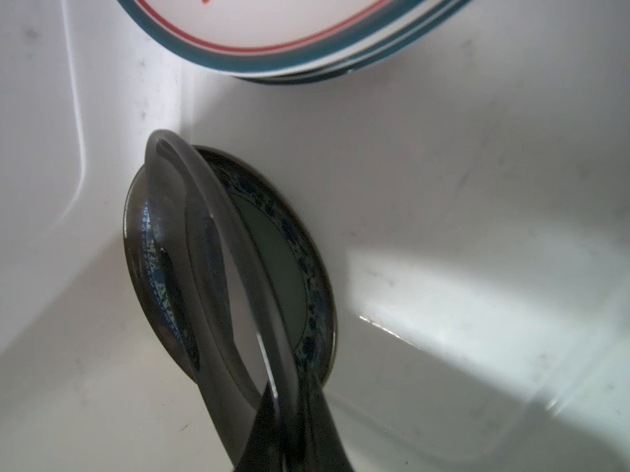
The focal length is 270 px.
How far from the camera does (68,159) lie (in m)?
0.129

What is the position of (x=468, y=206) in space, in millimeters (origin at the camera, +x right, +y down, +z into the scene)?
(55, -10, 101)

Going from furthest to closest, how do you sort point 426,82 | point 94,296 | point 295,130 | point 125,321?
point 125,321 > point 94,296 > point 295,130 > point 426,82

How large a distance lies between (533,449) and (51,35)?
0.883ft

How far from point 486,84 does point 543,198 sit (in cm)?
3.9

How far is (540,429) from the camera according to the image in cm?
11.5

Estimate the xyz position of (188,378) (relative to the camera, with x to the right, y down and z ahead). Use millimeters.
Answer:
(-90, 94, 180)

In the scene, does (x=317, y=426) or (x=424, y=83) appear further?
(x=424, y=83)

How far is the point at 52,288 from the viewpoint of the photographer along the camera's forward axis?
0.141 meters

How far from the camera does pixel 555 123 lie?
0.282ft

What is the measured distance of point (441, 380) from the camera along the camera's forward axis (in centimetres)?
12.6

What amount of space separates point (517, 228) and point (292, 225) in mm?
85

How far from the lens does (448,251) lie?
0.356ft

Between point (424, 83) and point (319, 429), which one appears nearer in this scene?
point (319, 429)

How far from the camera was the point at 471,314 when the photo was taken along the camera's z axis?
4.43 inches

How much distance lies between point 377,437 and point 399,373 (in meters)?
0.046

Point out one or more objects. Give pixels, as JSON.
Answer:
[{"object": "teal patterned plate", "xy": [276, 262]}]

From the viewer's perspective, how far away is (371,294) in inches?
5.01
